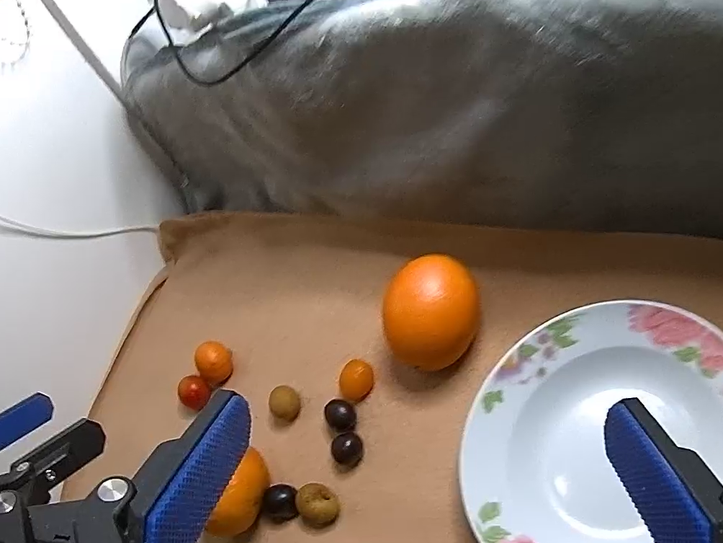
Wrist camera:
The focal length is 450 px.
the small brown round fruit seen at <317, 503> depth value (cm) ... 25.5
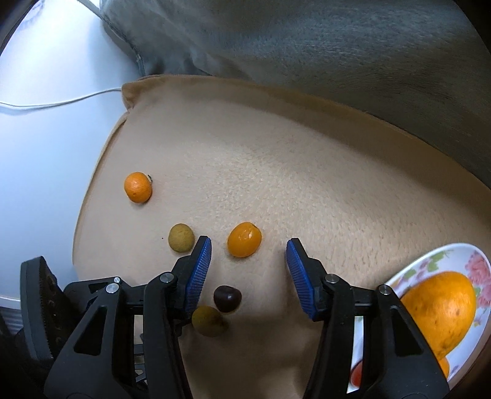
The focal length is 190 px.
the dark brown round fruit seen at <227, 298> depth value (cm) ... 13.0
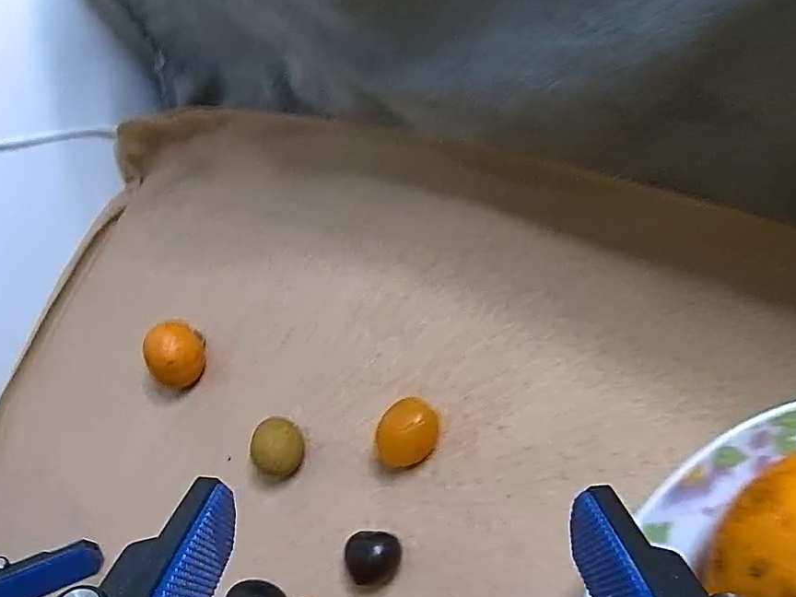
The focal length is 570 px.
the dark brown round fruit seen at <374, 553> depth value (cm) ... 20.6
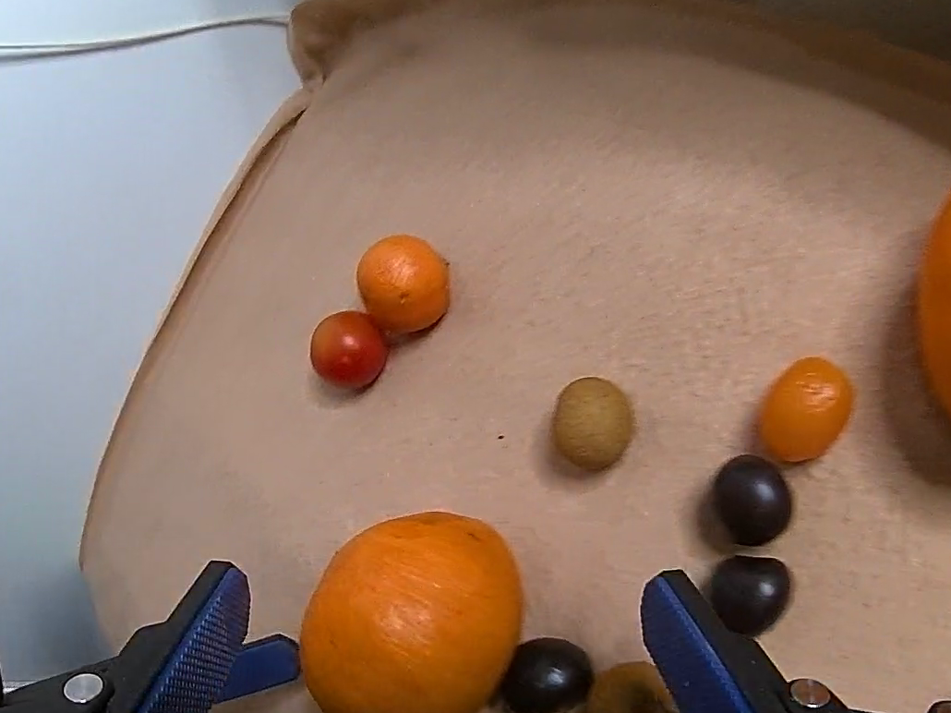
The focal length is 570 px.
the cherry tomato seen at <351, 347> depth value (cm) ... 20.9
